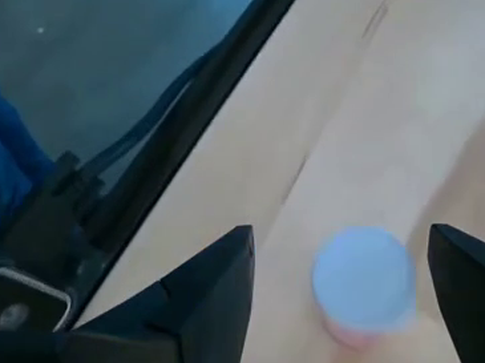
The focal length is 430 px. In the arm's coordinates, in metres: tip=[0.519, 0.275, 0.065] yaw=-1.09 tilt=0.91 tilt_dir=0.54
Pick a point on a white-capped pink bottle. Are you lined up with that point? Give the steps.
White-capped pink bottle: at (363, 285)
Spot straight below the gripper: (348, 242)
Error right in the image ~ 0.003 m
Error up in the image ~ -0.009 m
Image right, in the arm's axes = (cos(yaw), sin(yaw)) = (cos(-1.09), sin(-1.09)) = (0.462, -0.887)
Image up, in the arm's axes = (-sin(yaw), cos(yaw)) = (0.887, 0.462)
Move = error right * image right + error up * image up = 0.003 * (0.462, -0.887) + (-0.009) * (0.887, 0.462) = (-0.007, -0.007) m
New position = tip + move = (0.519, 0.275) + (-0.007, -0.007) = (0.512, 0.268) m
Distance to move = sqrt((-0.007)**2 + (-0.007)**2) = 0.010 m
Lined up (within 0.02 m)? 0.010 < 0.02, so yes
